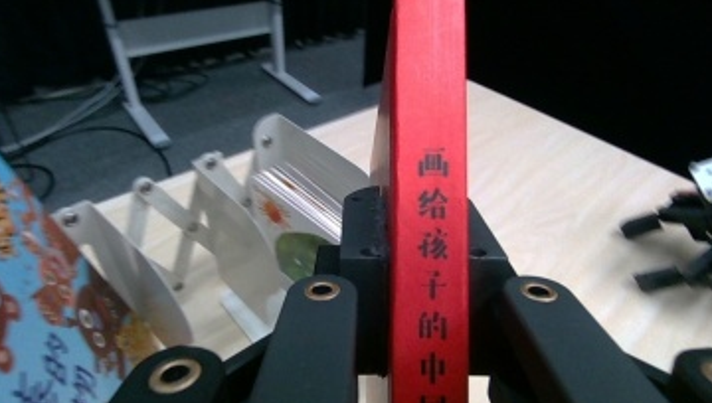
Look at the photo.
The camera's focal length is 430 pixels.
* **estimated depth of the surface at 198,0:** 6.7 ft
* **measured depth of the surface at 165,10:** 6.5 ft
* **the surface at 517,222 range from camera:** 1.7 ft
